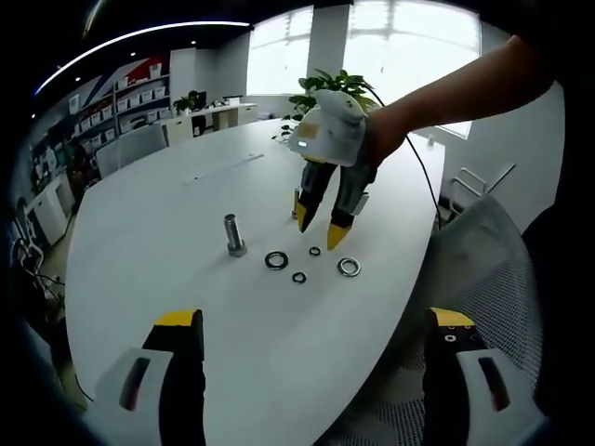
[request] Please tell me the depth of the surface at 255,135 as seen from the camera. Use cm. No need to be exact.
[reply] Approximately 89 centimetres.
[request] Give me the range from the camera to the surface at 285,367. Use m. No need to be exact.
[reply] Approximately 0.17 metres.
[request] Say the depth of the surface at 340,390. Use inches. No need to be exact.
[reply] Approximately 6 inches.
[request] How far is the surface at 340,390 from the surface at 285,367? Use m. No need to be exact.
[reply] Approximately 0.06 metres.
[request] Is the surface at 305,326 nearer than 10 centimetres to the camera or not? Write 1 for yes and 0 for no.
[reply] 0
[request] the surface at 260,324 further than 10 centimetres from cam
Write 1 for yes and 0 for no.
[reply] 1
